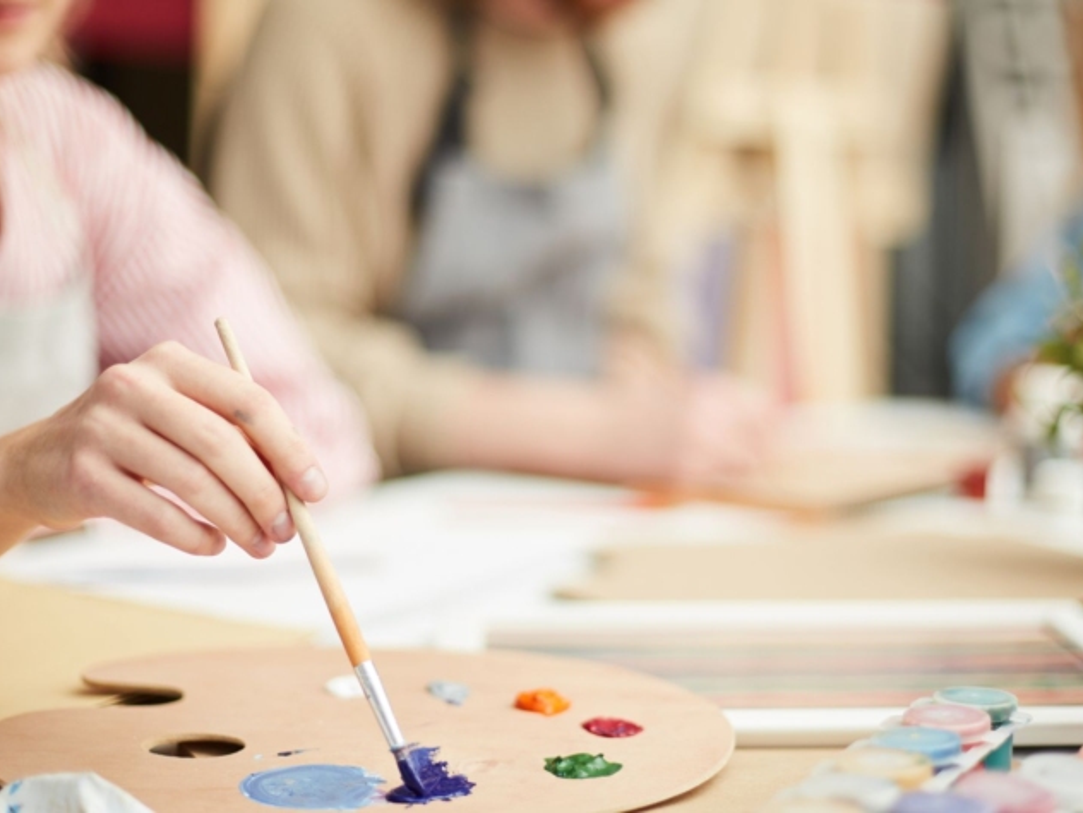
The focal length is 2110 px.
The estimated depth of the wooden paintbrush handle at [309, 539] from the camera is 35 inches.
